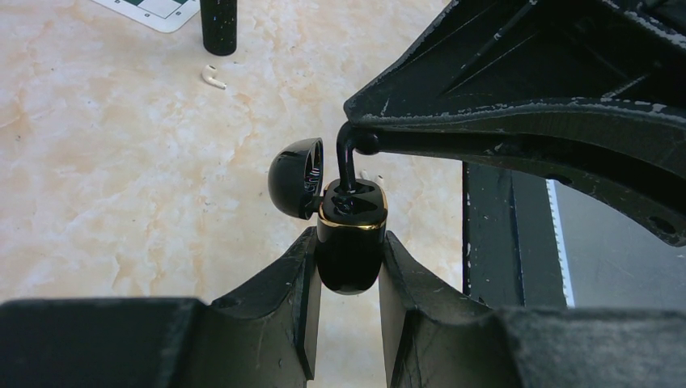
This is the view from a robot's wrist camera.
From the lens, the white earbud @ column 209, row 78 is about 39 cm away.
The black cylinder @ column 218, row 24 lies at roughly 39 cm from the camera.
Seen from the camera, the spot at column 501, row 177 lies at a depth of 44 cm.
The camera's distance to the glossy black charging case @ column 349, row 260 comes out to 11 cm.
The estimated depth of the spot at column 117, row 84 from the camera is 36 cm.
